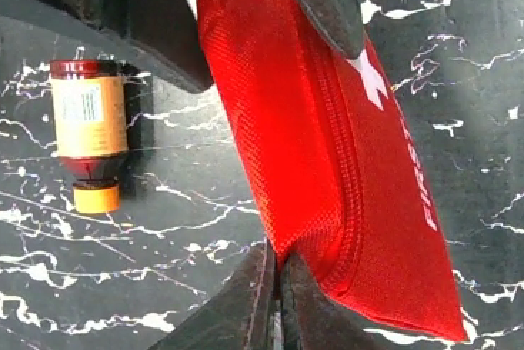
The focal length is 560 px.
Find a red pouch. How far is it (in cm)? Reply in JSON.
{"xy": [316, 119], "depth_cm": 16.1}
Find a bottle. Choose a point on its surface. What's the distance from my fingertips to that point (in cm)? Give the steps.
Where the fingertips would meet: at (278, 265), depth ≈ 14.9 cm
Bottle: at (87, 86), depth ≈ 33.9 cm
Forward = object depth − fingertip depth = 33.9 − 14.9 = 19.0 cm
Right of the fingertips ≈ -11.8 cm
Down from the fingertips ≈ -8.4 cm
Distance = √(forward² + right² + down²) = √(19.0² + (-11.8)² + (-8.4)²) = 23.9 cm
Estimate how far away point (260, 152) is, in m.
0.150
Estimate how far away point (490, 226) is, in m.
0.314
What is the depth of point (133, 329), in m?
0.414
